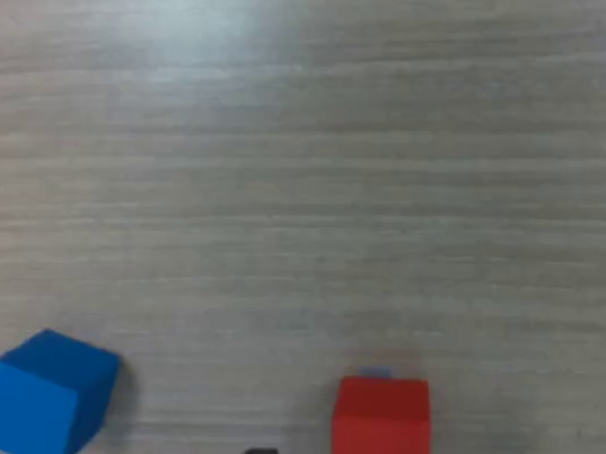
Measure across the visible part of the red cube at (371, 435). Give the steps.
Real span: about 2.5 cm
Endpoints: (331, 435), (430, 435)
Span in the image = 430 - 331 = 99 px
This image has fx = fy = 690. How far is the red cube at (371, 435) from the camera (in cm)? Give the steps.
Distance from the camera = focal length * real span / span in the image = 690 * 2.5 / 99 = 17.4 cm
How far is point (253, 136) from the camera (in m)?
0.193
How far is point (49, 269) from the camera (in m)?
0.207
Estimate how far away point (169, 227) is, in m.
0.200
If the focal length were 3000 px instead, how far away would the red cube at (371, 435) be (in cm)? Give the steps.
Distance from the camera = focal length * real span / span in the image = 3000 * 2.5 / 99 = 75.8 cm
